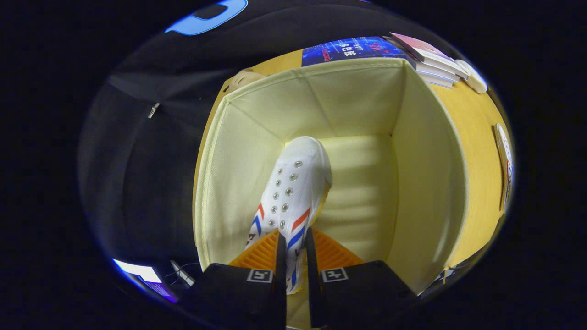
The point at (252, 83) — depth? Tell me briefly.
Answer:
Roughly 122 millimeters from the viewpoint.
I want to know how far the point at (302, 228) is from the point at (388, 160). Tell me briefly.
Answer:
Estimated: 183 millimeters.
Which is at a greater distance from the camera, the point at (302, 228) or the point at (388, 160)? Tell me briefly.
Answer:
Farther: the point at (388, 160)
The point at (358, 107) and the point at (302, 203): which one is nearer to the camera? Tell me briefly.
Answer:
The closer one is the point at (302, 203).
